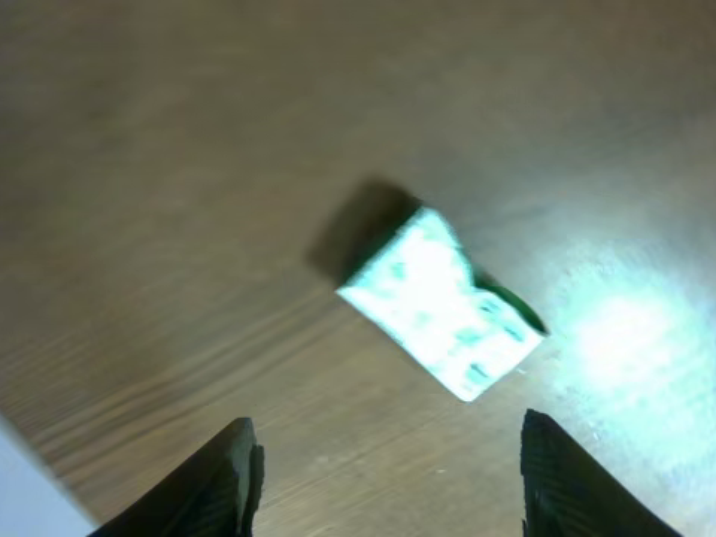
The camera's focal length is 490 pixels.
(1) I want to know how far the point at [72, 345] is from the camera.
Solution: 9.6 in
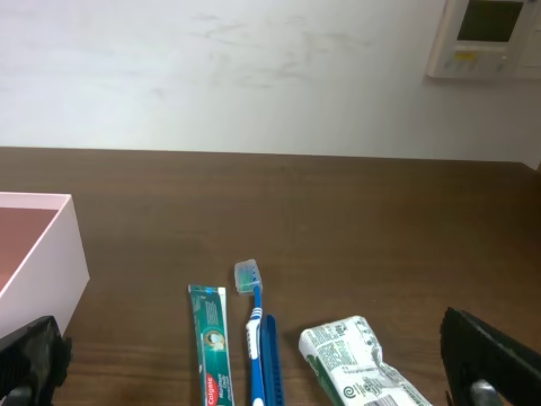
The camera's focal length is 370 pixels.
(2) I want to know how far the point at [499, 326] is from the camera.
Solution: 13.4 in
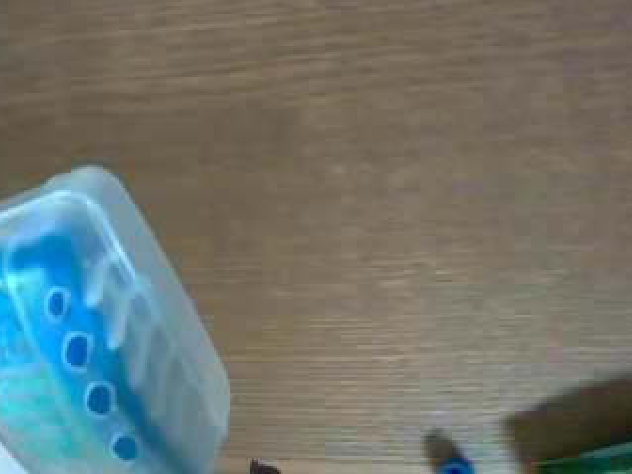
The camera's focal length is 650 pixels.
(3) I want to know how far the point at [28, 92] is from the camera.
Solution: 10.0 in
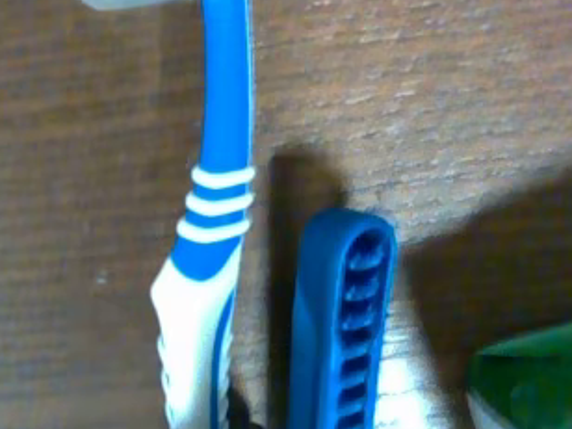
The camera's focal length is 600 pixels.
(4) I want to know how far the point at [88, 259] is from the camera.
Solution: 3.4 in
